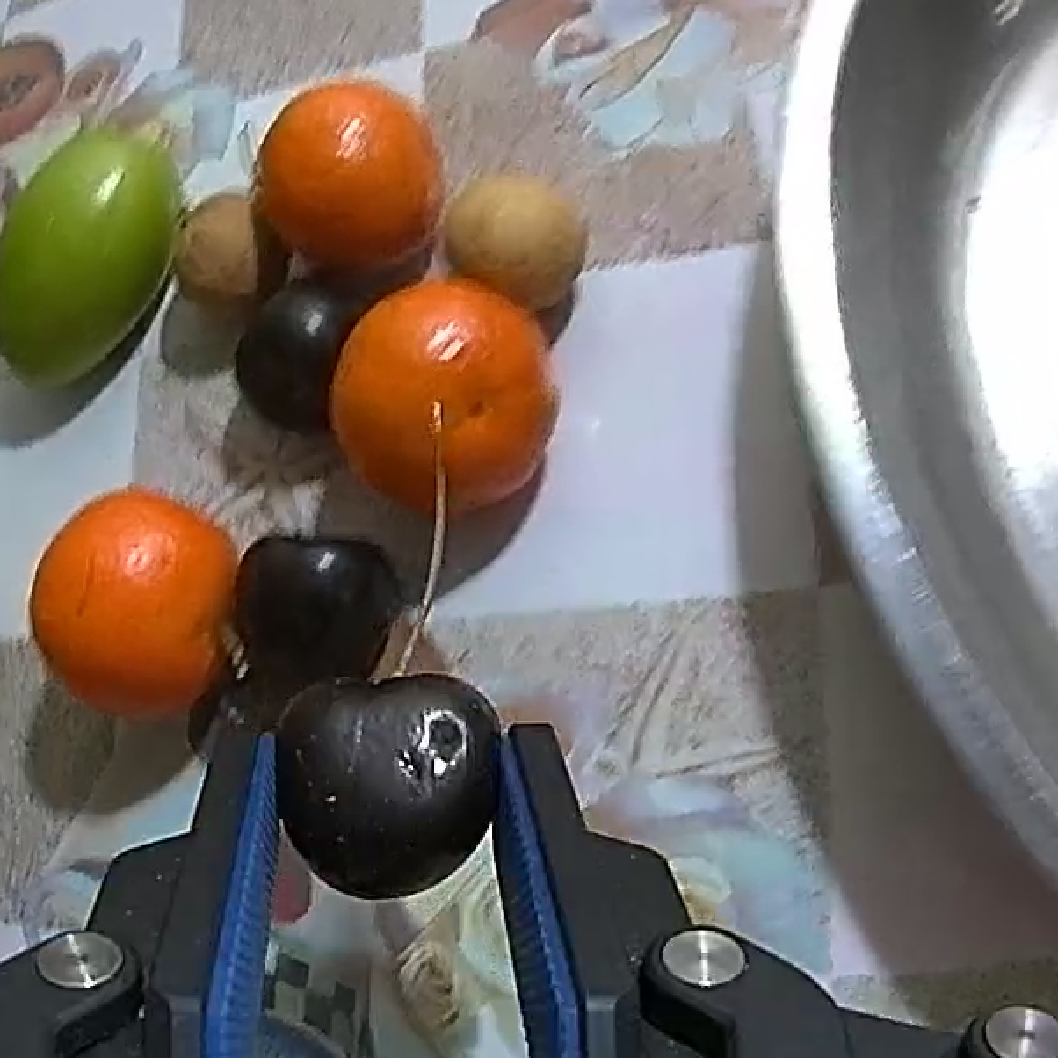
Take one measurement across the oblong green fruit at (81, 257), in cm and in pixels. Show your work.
Physical span ~ 5.5 cm
Endpoints: (53, 385), (110, 130)
Apparent span = sqrt((110 - 53)**2 + (385 - 130)**2) = 261 px
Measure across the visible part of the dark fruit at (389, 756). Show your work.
Physical span ~ 2.5 cm
Endpoints: (389, 679), (389, 897)
Apparent span = 897 - 679 = 218 px
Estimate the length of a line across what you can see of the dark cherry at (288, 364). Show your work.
Physical span ~ 2.7 cm
Endpoints: (271, 420), (316, 277)
Apparent span = sqrt((316 - 271)**2 + (420 - 277)**2) = 150 px
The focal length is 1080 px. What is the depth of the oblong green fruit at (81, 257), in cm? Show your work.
Depth = focal length * physical span / apparent span = 1080 * 5.5 / 261 = 22.8 cm
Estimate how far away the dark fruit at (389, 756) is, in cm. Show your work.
Depth = focal length * physical span / apparent span = 1080 * 2.5 / 218 = 12.4 cm
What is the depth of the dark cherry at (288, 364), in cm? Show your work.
Depth = focal length * physical span / apparent span = 1080 * 2.7 / 150 = 19.4 cm
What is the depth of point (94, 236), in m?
0.207
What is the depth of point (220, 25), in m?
0.249
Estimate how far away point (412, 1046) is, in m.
0.163
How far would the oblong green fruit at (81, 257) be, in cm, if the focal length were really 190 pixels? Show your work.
Depth = focal length * physical span / apparent span = 190 * 5.5 / 261 = 4.0 cm
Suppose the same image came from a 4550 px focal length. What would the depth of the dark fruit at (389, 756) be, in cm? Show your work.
Depth = focal length * physical span / apparent span = 4550 * 2.5 / 218 = 52.2 cm
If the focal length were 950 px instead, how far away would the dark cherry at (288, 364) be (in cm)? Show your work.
Depth = focal length * physical span / apparent span = 950 * 2.7 / 150 = 17.1 cm
